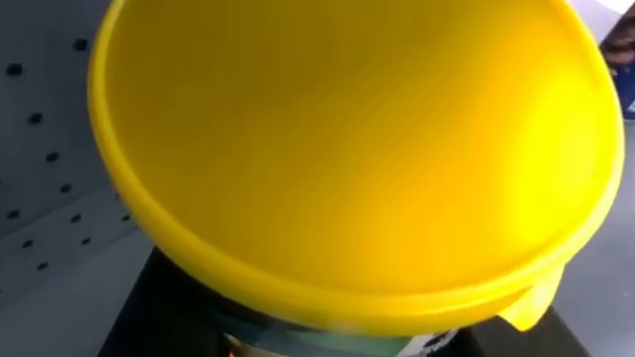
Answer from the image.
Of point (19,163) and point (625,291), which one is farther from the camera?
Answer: point (625,291)
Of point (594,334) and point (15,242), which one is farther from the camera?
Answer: point (594,334)
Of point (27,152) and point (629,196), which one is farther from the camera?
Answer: point (629,196)
